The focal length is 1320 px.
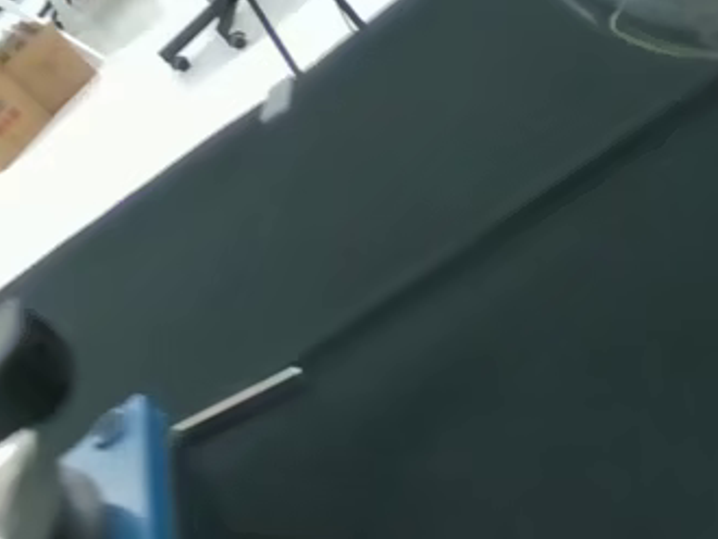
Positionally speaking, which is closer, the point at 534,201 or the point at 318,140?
the point at 534,201

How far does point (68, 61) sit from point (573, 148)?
502.0cm

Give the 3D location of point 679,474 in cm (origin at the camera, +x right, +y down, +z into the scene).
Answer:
(7.8, 5.0, 32.2)

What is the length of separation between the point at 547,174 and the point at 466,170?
0.186ft

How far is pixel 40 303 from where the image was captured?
2.615ft

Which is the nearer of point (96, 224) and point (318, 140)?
point (318, 140)

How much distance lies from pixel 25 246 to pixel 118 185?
357mm

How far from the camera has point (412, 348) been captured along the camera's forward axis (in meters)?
0.458

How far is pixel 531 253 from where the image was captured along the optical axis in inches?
17.72

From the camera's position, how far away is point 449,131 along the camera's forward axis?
578mm

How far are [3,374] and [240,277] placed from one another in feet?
0.966

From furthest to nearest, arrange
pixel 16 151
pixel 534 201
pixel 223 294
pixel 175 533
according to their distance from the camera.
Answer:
pixel 16 151 → pixel 223 294 → pixel 534 201 → pixel 175 533

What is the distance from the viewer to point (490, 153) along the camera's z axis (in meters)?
0.533

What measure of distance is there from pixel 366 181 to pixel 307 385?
0.140 meters

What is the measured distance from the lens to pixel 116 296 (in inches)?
28.06

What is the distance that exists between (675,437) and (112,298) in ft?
1.432

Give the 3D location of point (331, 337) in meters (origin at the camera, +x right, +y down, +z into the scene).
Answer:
(-0.010, 0.026, 0.506)

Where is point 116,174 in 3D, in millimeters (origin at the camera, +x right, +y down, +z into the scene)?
(-719, -285, 4042)

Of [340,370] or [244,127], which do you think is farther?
[244,127]

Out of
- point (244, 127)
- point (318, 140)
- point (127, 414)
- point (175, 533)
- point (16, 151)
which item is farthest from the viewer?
point (16, 151)

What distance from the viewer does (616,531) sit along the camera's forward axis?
323 mm

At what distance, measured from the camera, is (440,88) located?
2.055 ft

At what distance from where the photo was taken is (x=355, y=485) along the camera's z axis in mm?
420
